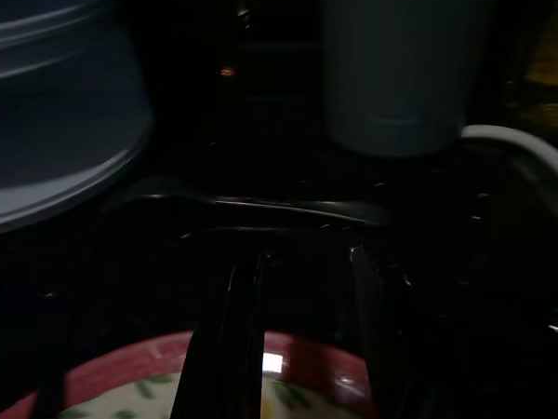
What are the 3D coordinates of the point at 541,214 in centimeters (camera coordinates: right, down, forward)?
(16.3, 0.3, 23.1)

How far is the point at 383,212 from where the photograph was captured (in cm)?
23.5

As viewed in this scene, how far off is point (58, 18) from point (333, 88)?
18.1 centimetres

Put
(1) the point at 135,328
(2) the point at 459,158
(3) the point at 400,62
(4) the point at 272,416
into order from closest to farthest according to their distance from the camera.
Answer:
(4) the point at 272,416 < (1) the point at 135,328 < (3) the point at 400,62 < (2) the point at 459,158

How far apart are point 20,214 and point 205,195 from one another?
0.402ft

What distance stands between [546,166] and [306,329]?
222 mm

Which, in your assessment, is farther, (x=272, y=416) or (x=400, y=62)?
(x=400, y=62)

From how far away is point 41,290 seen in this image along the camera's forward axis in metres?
0.200

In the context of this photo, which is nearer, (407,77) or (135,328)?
(135,328)

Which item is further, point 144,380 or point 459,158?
point 459,158

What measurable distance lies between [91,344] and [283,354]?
0.088 meters

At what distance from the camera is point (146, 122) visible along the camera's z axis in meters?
0.317

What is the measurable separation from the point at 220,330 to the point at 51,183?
23.9 cm

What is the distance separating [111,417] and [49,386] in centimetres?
3.0

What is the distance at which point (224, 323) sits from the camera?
0.074 m

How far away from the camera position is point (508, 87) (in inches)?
12.30

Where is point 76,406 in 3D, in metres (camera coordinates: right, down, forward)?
(-0.074, 0.072, 0.138)

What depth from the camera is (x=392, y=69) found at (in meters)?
0.229

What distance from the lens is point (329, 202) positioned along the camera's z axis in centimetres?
24.2

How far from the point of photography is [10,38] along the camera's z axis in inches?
8.35

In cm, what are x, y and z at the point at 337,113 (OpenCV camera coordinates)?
(4.3, -7.1, 27.4)

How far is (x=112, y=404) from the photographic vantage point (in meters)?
0.138

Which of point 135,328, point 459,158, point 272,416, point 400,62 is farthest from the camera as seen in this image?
point 459,158
